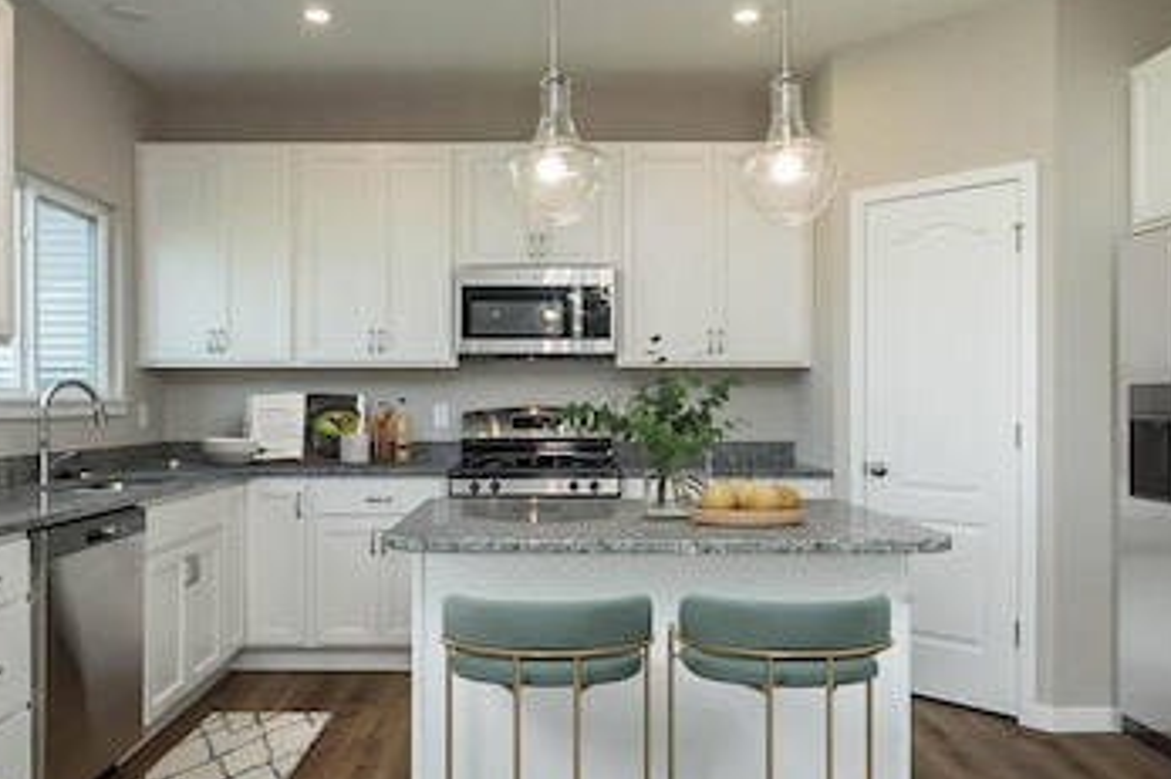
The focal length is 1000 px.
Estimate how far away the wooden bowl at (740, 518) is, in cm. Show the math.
Edges: (689, 518), (803, 518)
Real size ≈ 27.0 cm
Size in pixels = 803 - 689 = 114 px
Depth = focal length · real size / size in pixels = 1000 · 27.0 / 114 = 236.8 cm
